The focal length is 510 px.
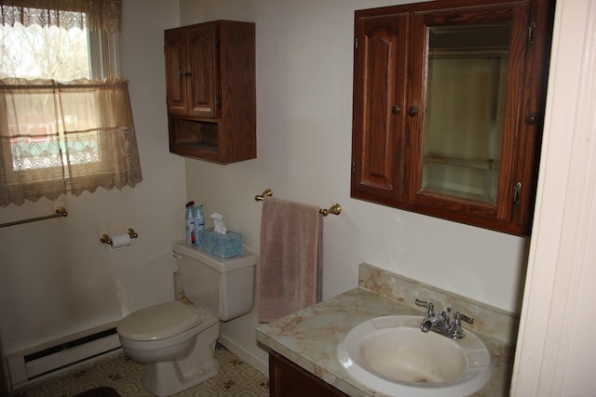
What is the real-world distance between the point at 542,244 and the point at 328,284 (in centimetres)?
176

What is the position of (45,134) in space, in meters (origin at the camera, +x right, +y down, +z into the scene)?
(-1.21, -0.31, 2.42)

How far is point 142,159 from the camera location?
288cm

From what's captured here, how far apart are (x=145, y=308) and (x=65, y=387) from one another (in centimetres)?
56

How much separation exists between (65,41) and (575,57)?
95.8 inches

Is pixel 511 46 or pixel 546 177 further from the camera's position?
pixel 511 46

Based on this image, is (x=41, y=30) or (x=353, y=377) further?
(x=41, y=30)

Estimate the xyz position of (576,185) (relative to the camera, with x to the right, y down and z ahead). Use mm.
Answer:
(289, -13, 524)

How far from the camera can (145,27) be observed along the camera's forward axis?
274 cm

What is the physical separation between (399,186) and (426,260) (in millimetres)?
331

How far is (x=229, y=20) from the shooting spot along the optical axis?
90.7 inches

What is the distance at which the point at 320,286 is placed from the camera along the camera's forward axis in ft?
7.51

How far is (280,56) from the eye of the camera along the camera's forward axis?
2.28 metres

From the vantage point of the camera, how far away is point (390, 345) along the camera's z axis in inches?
68.7

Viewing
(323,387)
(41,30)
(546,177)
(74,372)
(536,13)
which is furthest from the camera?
(74,372)

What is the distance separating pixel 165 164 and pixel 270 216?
98 cm

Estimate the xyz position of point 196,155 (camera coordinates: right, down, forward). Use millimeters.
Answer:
(-520, -219, 2582)

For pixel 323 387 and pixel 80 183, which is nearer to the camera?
pixel 323 387

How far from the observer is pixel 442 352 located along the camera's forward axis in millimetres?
1673

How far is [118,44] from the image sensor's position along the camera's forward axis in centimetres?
259

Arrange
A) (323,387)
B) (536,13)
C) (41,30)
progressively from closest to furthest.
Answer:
(536,13)
(323,387)
(41,30)

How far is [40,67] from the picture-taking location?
2361 mm

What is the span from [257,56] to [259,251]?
96cm
